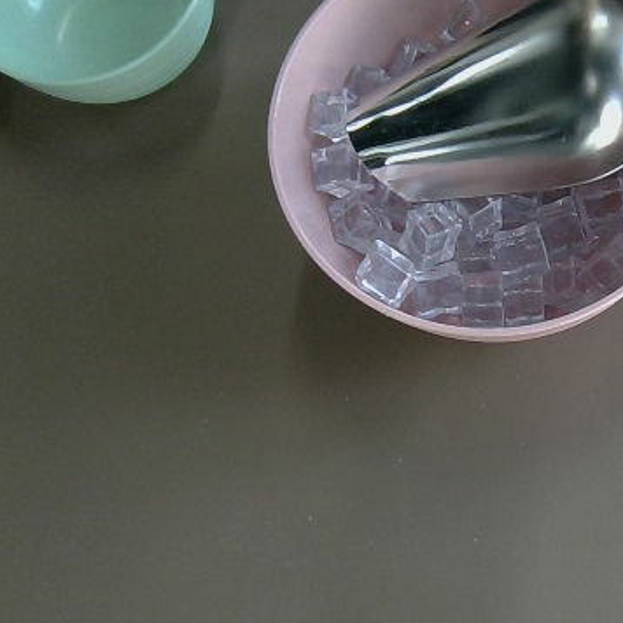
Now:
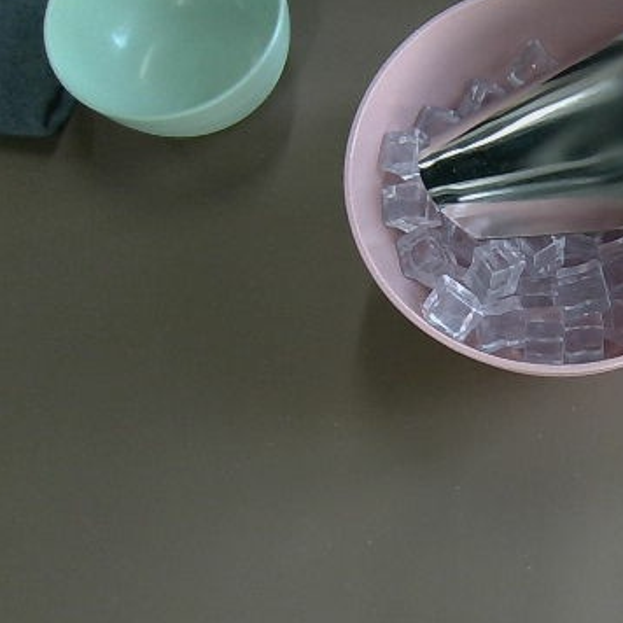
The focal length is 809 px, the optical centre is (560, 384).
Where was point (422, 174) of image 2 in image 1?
[351, 136]
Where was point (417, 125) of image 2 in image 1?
[346, 85]
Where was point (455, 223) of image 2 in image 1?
[388, 186]
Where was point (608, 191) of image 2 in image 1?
[542, 150]
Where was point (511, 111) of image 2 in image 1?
[443, 68]
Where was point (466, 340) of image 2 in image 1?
[402, 306]
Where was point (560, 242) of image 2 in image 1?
[497, 204]
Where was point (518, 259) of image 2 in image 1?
[454, 223]
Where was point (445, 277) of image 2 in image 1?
[378, 242]
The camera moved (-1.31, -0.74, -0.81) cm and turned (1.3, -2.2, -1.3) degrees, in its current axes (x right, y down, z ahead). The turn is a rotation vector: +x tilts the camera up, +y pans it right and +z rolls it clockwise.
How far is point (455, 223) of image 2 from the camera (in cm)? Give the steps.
Same point in image 1: (388, 186)
Lens distortion: small
Without the rotation = (388, 186) rotated by (-1.3, 2.2, 1.3) degrees = (425, 203)
Parallax in x = 425 − 455 = -30 px
Pixels from centre = 425 − 560 = -135 px
Depth = (focal length × move right − pixels from centre × move ahead) / parallax = (809 × (-1.31) − (-135) × (-0.81)) / (-30) = (-1059.79 − 109.35) / (-30) = -1169.14 / (-30) = 39.0 cm
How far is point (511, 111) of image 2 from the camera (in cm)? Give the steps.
Same point in image 1: (443, 68)
Lens distortion: small
Without the rotation = (443, 68) rotated by (-1.3, 2.2, 1.3) degrees = (482, 88)
Parallax in x = 482 − 511 = -29 px
Pixels from centre = 482 − 560 = -78 px
Depth = (focal length × move right − pixels from centre × move ahead) / parallax = (809 × (-1.31) − (-78) × (-0.81)) / (-29) = (-1059.79 − 63.18) / (-29) = -1122.97 / (-29) = 38.7 cm
